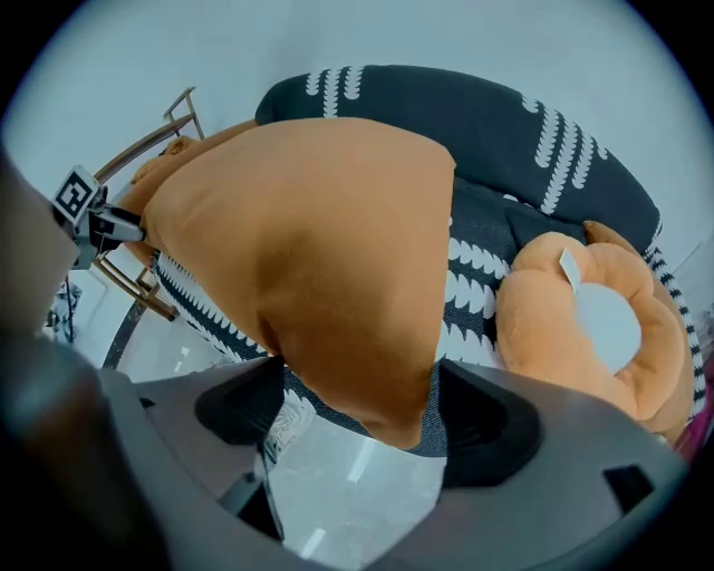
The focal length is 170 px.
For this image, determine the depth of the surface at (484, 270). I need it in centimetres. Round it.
19 centimetres
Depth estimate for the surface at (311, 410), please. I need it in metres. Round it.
0.15 metres
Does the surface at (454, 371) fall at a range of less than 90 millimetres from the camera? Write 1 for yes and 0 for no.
1
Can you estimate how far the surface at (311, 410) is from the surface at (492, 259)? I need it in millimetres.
299 millimetres
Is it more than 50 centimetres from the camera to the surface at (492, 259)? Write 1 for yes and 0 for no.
0
